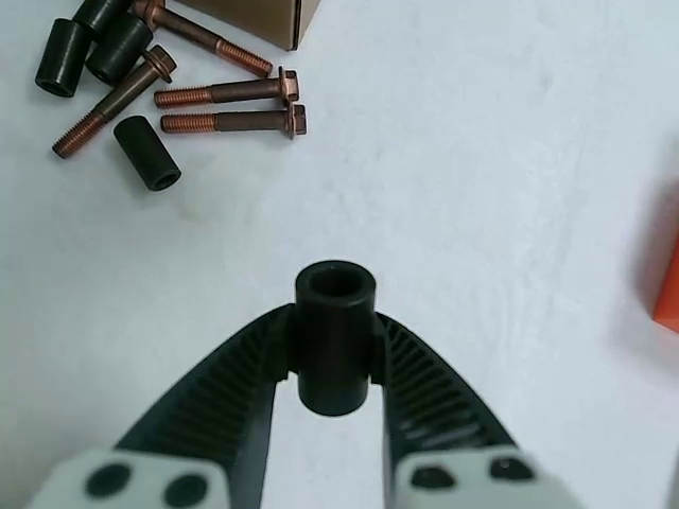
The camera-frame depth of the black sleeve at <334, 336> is 12.3 cm.
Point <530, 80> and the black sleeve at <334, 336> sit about 23.2 cm from each other.
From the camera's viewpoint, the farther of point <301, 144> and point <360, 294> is point <301, 144>.
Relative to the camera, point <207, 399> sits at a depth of 9.9 cm.
